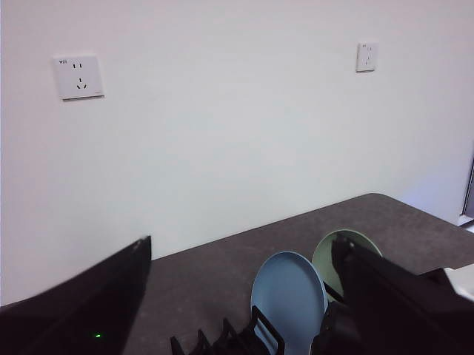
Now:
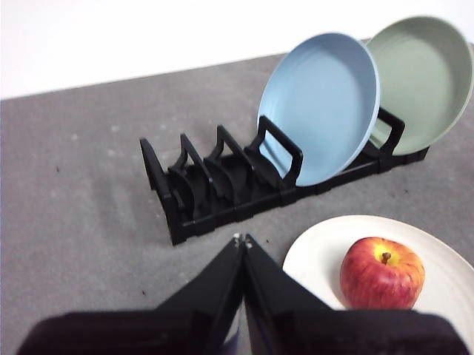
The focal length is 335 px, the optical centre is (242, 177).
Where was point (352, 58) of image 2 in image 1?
[308, 271]
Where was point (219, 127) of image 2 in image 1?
[225, 319]
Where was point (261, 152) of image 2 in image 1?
[255, 332]
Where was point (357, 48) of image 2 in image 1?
[309, 267]
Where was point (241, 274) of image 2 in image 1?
on the gripper
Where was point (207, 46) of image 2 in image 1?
[208, 229]
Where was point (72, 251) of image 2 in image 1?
out of view
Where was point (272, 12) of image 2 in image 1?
[254, 201]
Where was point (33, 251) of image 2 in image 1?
out of view
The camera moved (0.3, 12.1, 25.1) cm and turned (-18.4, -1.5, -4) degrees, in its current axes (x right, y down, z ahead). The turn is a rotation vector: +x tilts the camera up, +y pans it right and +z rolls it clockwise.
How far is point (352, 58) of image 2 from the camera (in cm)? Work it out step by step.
Match in image 1: (308, 271)
Lens distortion: small
Without the rotation = (308, 271) rotated by (18.4, 1.5, 4) degrees = (312, 166)
Disparity in y = 166 - 58 = 108 px
Pixels from centre = 166 - 177 = -11 px
Depth = (focal length * move down - pixels from centre * move ahead) / disparity = (335 * 12.1 - (-11) * 25.1) / 108 = (4053.5 - (-276.1)) / 108 = 4329.6 / 108 = 40.1 cm
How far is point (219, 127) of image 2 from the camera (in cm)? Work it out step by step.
Match in image 1: (225, 319)
Lens distortion: small
Without the rotation = (225, 319) rotated by (18.4, 1.5, 4) degrees = (229, 203)
Disparity in y = 203 - 127 = 76 px
Pixels from centre = 203 - 177 = 26 px
Depth = (focal length * move down - pixels from centre * move ahead) / disparity = (335 * 12.1 - 26 * 25.1) / 76 = (4053.5 - 652.6) / 76 = 3400.9 / 76 = 44.7 cm
